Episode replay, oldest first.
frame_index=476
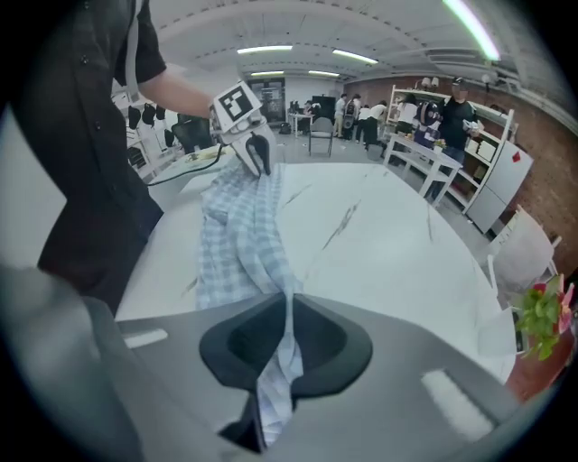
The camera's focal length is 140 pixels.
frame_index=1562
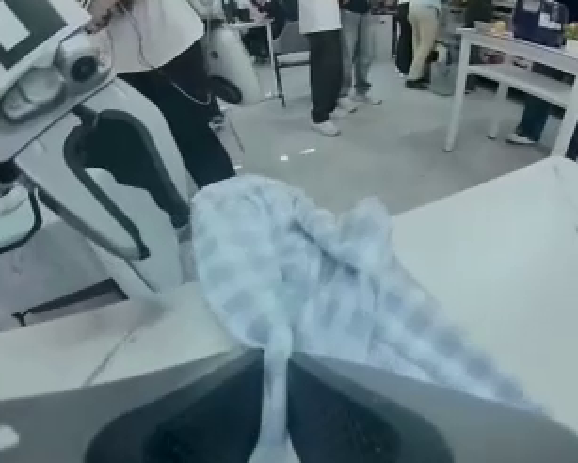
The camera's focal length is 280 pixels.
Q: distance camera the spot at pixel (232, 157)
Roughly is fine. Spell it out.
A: Two hundred one centimetres.
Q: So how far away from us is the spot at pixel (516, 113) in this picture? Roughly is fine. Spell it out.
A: Two hundred sixteen centimetres.
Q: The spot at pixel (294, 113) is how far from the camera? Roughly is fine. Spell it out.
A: Two hundred fifty-one centimetres.
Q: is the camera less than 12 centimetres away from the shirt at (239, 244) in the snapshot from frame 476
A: No.
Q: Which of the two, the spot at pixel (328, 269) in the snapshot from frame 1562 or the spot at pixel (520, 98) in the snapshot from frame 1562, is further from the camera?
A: The spot at pixel (520, 98) in the snapshot from frame 1562.
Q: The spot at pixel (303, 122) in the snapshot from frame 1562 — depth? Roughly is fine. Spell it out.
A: Two hundred thirty-one centimetres.
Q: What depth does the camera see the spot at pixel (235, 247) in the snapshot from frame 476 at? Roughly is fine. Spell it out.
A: Eighteen centimetres.
